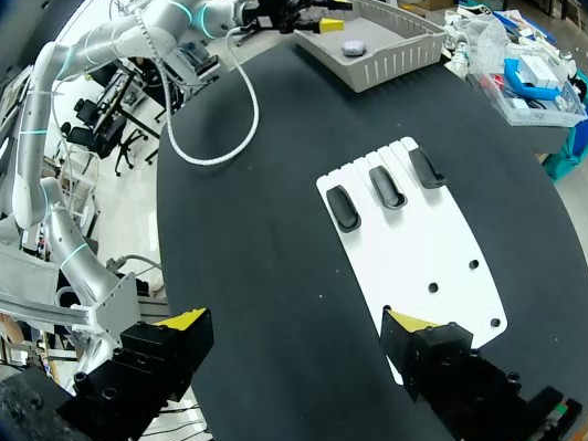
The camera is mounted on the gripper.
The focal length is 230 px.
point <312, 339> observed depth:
27.4 centimetres
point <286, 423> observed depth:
24.2 centimetres
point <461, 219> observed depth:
23.8 centimetres
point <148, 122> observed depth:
247.3 centimetres
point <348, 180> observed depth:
31.6 centimetres
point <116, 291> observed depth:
47.5 centimetres
